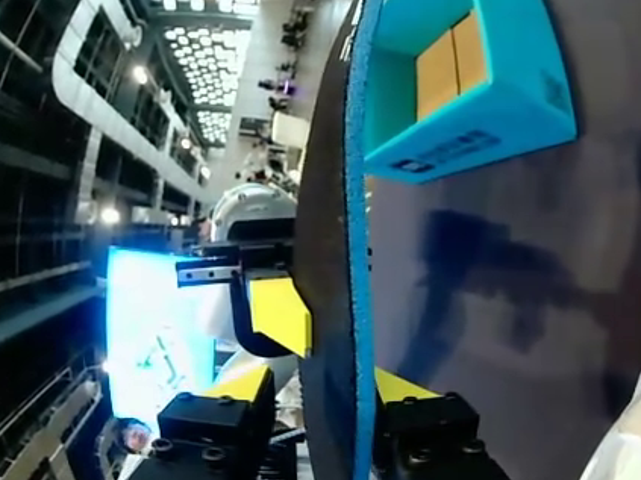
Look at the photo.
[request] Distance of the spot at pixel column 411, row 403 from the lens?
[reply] 8 centimeters.
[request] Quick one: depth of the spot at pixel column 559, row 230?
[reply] 27 centimeters.
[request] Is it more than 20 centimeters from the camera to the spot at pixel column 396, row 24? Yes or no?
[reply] Yes.
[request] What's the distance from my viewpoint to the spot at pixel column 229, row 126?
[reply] 704 centimeters.
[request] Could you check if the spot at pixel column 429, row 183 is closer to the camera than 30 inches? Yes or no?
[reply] Yes.
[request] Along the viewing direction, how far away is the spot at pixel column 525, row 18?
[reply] 23 centimeters.
